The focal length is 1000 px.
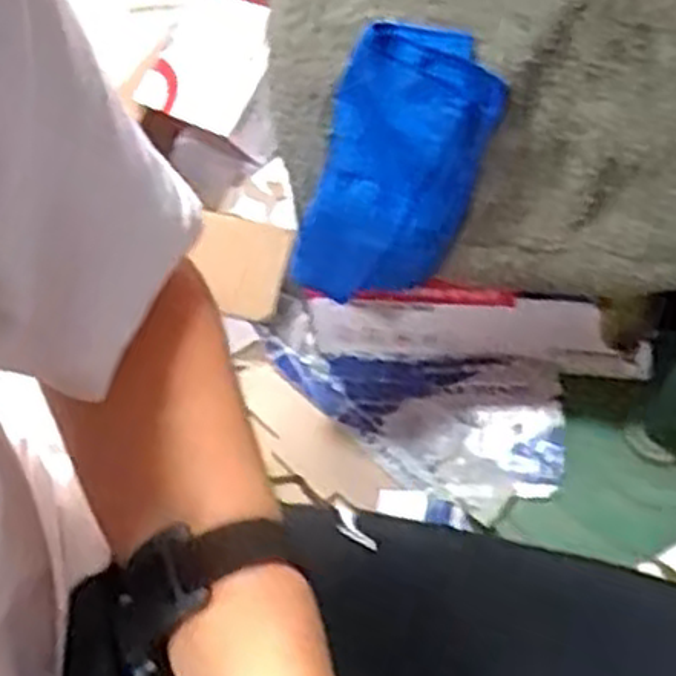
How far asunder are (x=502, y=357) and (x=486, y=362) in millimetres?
20

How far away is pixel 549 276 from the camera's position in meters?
1.086

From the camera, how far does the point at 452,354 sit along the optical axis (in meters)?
1.264

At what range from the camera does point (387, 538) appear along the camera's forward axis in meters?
0.506

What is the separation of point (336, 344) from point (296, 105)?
1.263 ft

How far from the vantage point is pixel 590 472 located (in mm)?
1174

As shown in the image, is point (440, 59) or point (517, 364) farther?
point (517, 364)

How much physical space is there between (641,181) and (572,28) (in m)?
0.172

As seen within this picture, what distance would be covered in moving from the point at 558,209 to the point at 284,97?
1.022 ft

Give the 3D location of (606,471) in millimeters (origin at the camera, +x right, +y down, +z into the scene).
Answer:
(308, 152, 1170)

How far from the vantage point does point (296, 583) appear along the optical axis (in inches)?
14.53

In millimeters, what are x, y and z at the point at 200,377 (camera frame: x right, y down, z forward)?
(-55, 16, 400)

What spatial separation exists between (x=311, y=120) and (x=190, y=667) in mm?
710

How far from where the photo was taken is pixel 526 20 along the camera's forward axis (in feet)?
3.154

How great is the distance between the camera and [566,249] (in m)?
1.065

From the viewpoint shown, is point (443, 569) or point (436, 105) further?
point (436, 105)

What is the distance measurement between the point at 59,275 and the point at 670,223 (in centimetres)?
84.2

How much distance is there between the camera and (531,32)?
95.9cm

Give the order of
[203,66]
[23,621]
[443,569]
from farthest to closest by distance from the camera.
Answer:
1. [203,66]
2. [443,569]
3. [23,621]

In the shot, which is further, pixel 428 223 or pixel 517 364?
pixel 517 364

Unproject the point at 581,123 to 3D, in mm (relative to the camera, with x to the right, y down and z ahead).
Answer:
(247, -218, 1005)

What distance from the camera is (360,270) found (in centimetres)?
108.0

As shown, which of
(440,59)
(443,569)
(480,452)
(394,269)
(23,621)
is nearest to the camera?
(23,621)
